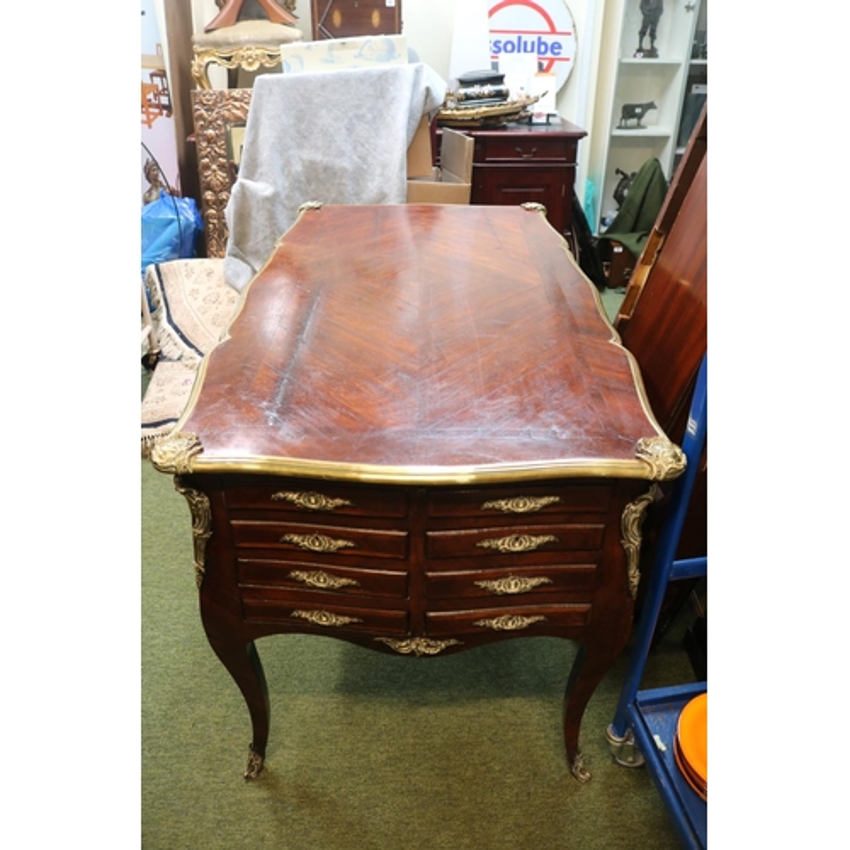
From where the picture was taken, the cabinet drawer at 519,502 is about 1.53 m away.
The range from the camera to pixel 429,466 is 1.47 m.
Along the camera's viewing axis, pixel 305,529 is 1.56 m out.
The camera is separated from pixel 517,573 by 1.61 m.
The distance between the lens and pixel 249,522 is 1.57 m.
